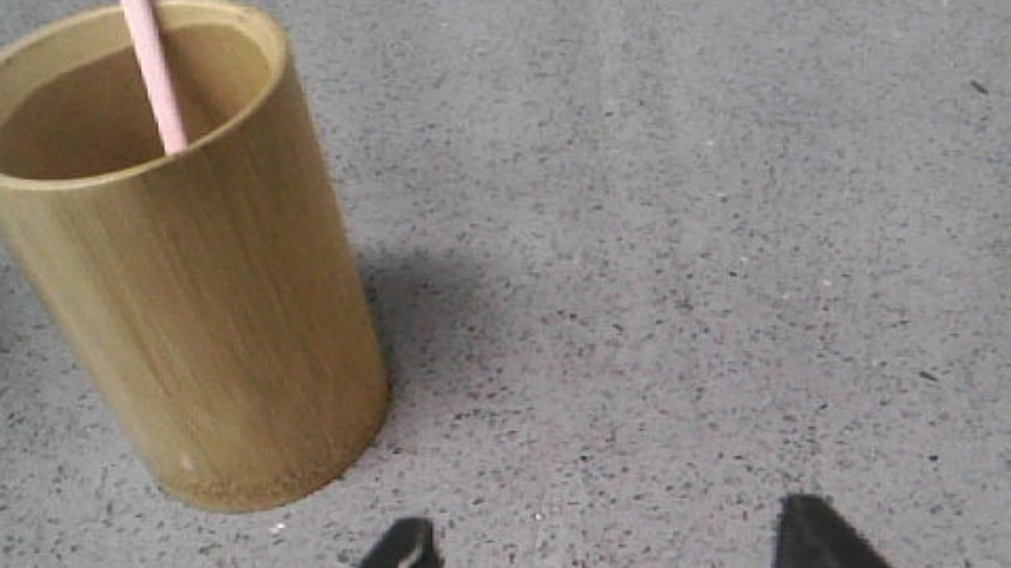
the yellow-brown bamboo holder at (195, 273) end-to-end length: 14.6 centimetres
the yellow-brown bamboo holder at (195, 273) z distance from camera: 24.8 centimetres
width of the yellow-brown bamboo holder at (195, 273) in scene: 7.5 centimetres
